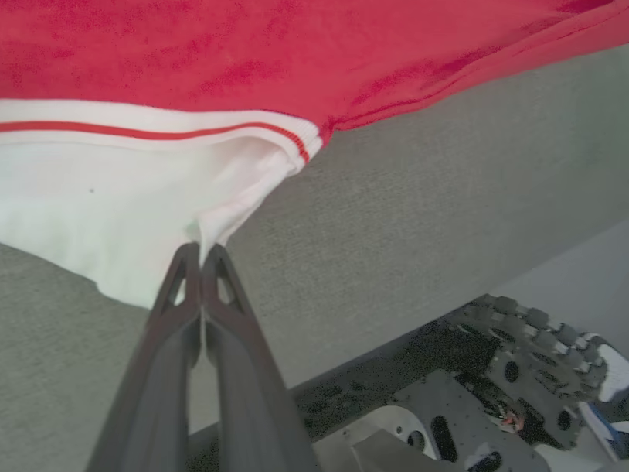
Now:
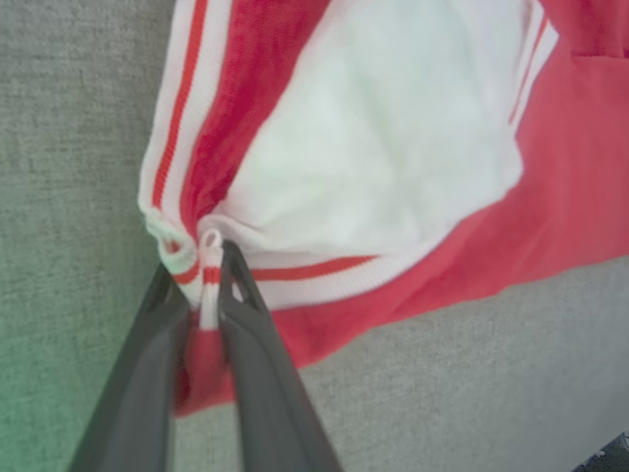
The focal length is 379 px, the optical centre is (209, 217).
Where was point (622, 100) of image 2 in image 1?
out of view
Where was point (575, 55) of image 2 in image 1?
out of view
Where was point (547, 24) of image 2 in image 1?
out of view
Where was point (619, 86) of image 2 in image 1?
out of view
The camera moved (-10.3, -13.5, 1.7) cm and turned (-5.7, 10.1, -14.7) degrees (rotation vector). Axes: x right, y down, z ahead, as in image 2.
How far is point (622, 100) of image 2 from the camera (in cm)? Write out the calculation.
Same point in image 1: out of view, so can't triangulate
Depth by eye: about 14.6 cm
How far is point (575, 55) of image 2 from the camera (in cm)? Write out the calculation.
Same point in image 1: out of view, so can't triangulate
Depth by eye: about 13.5 cm
